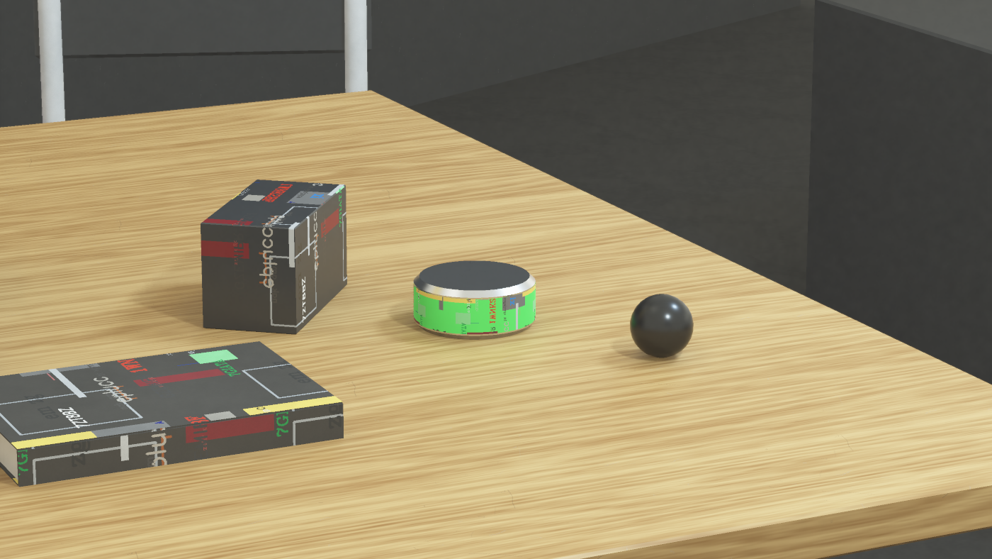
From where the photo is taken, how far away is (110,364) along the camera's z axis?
1.91 metres

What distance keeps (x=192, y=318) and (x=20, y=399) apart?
0.27m

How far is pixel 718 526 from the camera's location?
1695mm

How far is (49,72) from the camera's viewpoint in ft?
12.15

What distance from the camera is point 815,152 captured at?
4529 millimetres

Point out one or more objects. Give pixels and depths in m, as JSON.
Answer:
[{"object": "box", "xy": [273, 256], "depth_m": 2.041}, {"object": "book", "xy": [158, 412], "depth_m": 1.816}]

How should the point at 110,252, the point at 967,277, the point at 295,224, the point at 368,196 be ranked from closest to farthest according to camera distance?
the point at 295,224
the point at 110,252
the point at 368,196
the point at 967,277

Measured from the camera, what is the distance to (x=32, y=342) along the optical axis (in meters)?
2.04

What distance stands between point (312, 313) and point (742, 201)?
3.20m

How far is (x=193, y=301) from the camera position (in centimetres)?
213.1

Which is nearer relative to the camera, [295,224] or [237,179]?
[295,224]

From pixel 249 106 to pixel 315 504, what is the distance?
106.8cm

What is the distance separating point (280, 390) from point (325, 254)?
26.8 cm

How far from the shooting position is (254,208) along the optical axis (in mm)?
2083

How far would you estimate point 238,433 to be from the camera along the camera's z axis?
5.936ft

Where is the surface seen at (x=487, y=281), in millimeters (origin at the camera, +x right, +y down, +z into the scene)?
(-6, 2, 2054)

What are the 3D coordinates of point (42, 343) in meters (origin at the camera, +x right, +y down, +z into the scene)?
(-0.310, 0.044, 2.032)

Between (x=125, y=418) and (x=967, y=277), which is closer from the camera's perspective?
(x=125, y=418)
